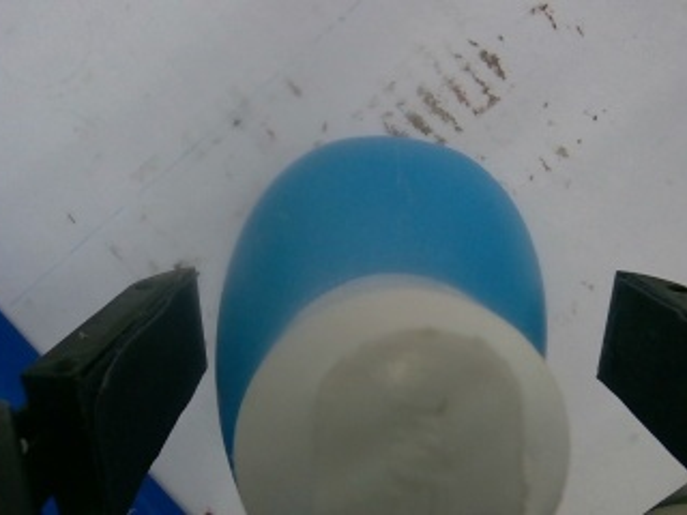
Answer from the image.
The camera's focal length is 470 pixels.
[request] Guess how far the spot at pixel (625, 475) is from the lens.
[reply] The depth is 9.5 inches.
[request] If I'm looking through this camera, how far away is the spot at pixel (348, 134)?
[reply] Around 8.8 inches.
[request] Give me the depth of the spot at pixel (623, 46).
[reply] About 8.6 inches from the camera.
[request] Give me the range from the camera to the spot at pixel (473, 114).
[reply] About 8.8 inches.
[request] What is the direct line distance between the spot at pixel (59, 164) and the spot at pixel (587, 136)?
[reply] That's roughly 10.1 inches.
